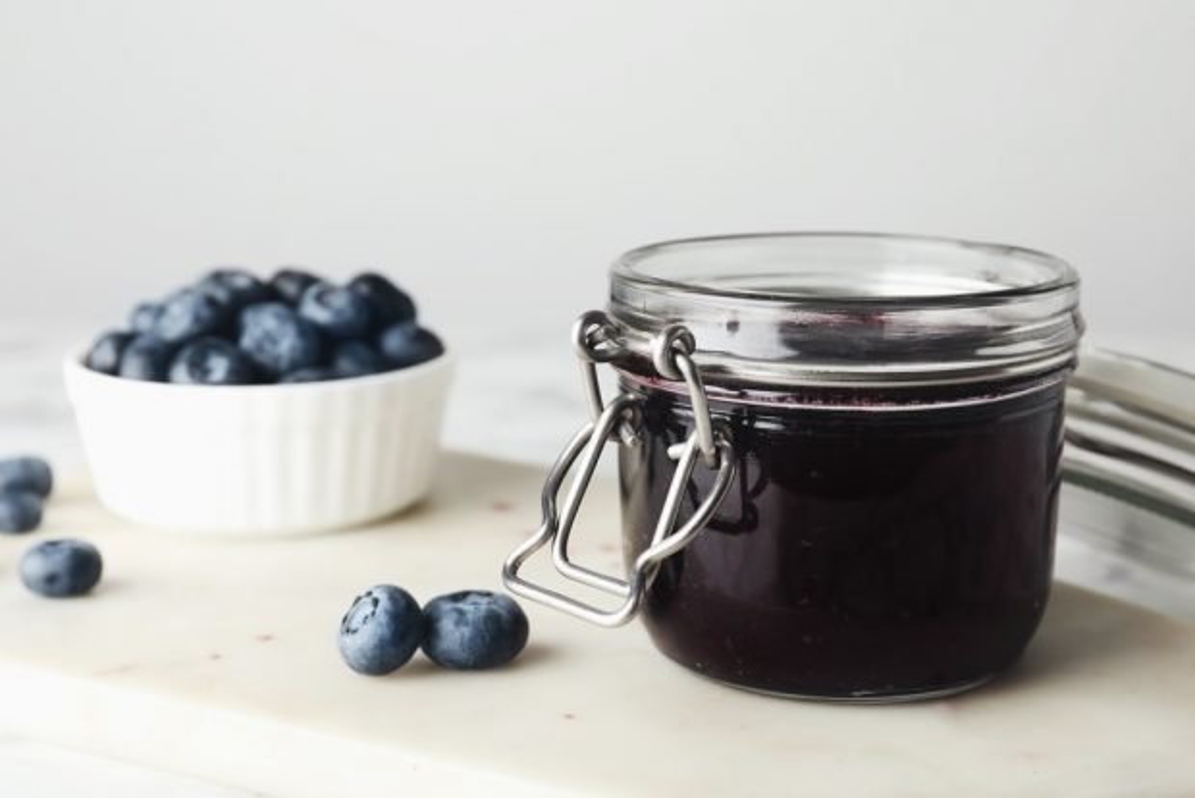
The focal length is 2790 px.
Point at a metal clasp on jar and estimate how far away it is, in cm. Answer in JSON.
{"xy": [627, 434], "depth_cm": 49.1}
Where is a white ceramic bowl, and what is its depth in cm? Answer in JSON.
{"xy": [261, 450], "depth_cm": 60.1}
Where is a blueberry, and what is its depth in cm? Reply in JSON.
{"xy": [475, 631], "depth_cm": 50.6}
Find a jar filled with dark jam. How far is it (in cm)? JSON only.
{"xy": [827, 457], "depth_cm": 46.5}
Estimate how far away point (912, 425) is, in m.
0.464
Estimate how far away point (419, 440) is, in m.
0.627
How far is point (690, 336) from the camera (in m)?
0.464
